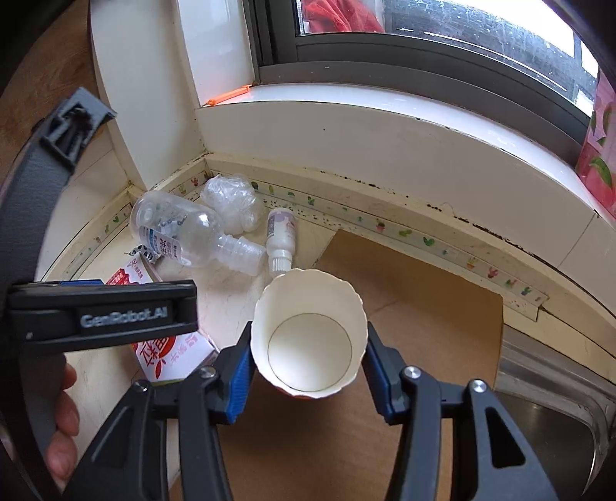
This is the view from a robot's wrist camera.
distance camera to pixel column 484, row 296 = 6.2 in.
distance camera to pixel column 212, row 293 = 7.4 in.
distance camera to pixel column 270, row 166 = 9.4 in.
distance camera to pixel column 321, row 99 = 6.7 in.
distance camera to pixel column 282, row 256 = 7.3 in.
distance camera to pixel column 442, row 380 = 4.8 in.
